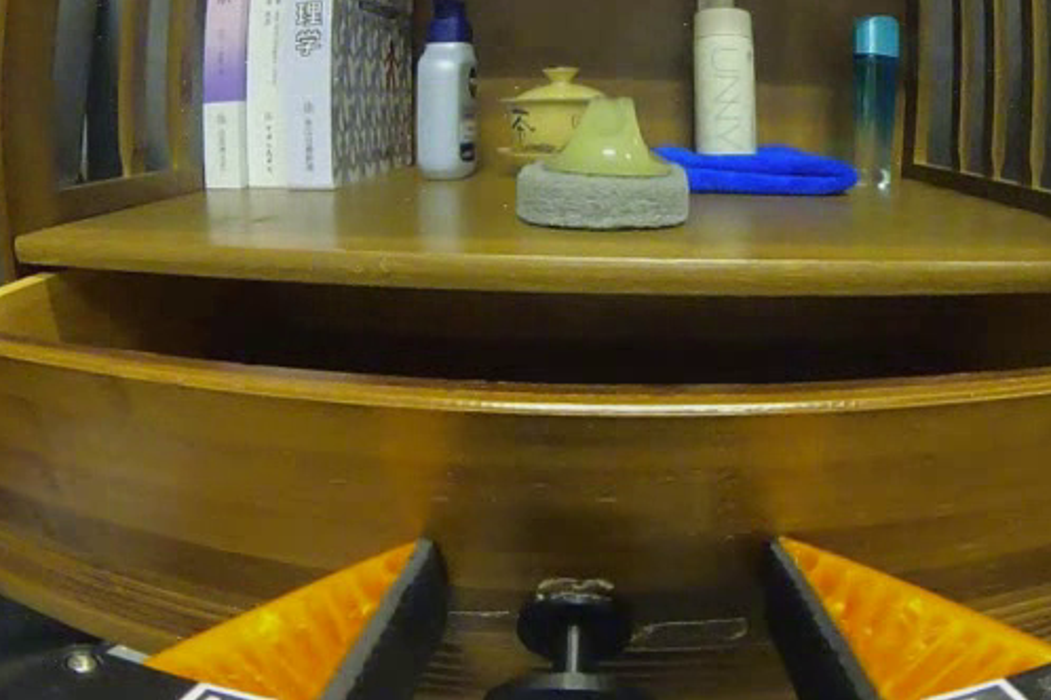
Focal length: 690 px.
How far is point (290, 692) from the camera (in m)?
0.079
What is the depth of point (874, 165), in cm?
47.3
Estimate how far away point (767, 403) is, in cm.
13.3
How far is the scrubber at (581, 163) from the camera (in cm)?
30.1
